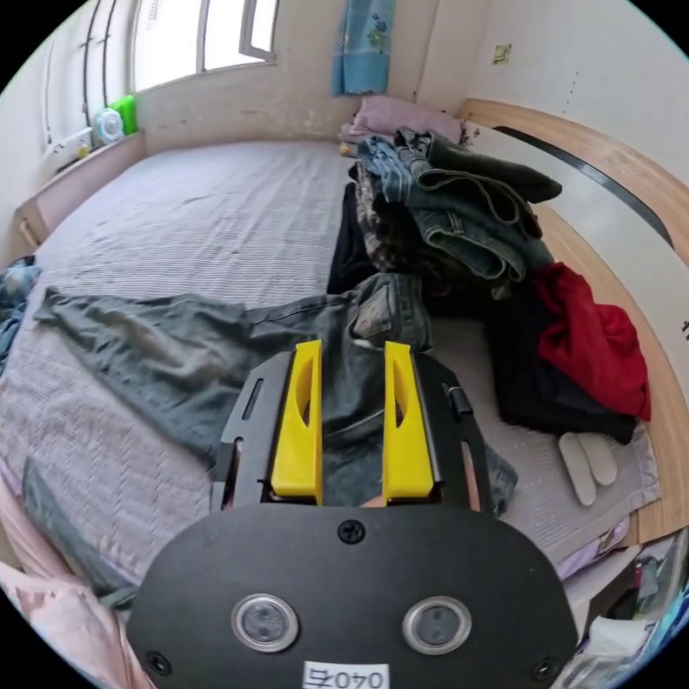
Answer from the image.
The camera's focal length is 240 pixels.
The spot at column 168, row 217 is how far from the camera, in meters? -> Maybe 0.627 m.
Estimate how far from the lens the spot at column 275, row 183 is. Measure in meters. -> Maybe 0.792 m.
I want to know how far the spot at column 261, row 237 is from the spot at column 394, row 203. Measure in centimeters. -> That's roughly 42.1 cm.
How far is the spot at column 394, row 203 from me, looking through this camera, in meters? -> It's about 0.265 m away.
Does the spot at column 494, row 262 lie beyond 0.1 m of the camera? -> yes
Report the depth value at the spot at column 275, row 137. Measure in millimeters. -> Depth: 1310 mm.
